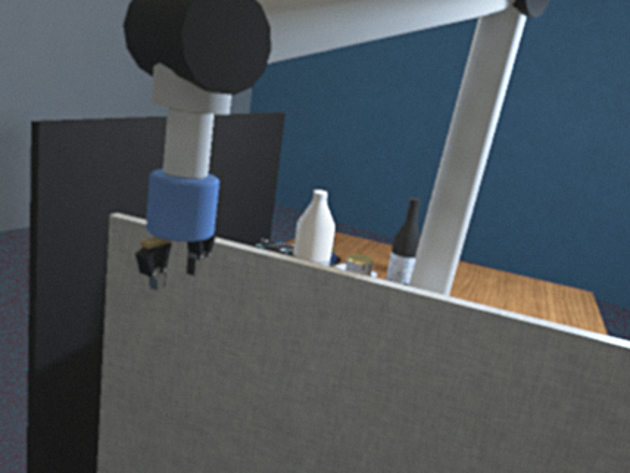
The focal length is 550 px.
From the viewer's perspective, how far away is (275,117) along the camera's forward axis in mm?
2012

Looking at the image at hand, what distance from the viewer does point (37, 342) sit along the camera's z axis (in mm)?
1203

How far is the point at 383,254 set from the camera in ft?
6.305

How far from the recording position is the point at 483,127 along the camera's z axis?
92.8 centimetres

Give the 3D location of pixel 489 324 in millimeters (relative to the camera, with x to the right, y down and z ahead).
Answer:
(273, 137, 841)

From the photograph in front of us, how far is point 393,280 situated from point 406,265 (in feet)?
0.181

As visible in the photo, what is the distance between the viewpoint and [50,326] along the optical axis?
122.7cm

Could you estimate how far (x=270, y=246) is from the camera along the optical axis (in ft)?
5.300

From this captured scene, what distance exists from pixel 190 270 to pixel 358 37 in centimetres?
34.4

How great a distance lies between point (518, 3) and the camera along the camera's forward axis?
875 mm

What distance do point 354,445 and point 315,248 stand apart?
0.460 meters

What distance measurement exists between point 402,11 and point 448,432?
25.99 inches

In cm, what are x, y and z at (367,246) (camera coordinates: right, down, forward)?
(19.4, 3.5, 198.0)

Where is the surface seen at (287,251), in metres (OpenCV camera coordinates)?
(-0.073, 0.040, 1.598)

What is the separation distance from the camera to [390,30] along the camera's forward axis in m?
0.699

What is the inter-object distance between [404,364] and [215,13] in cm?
63.0

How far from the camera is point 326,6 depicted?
0.603 metres
